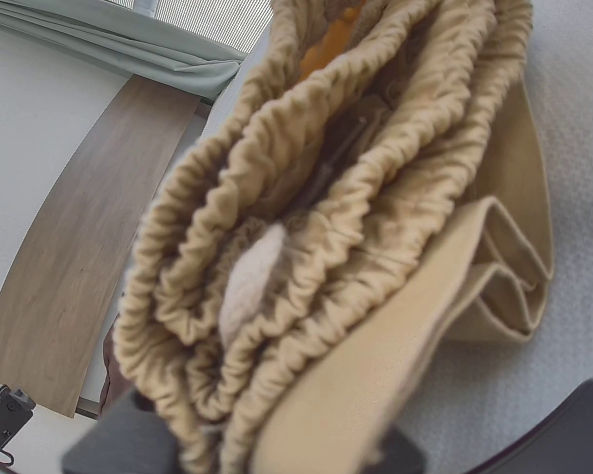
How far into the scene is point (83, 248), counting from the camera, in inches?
The depth is 27.5 in.
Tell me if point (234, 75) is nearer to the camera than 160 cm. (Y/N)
Y.
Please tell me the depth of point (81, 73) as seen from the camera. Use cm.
Close to 78.2 cm.
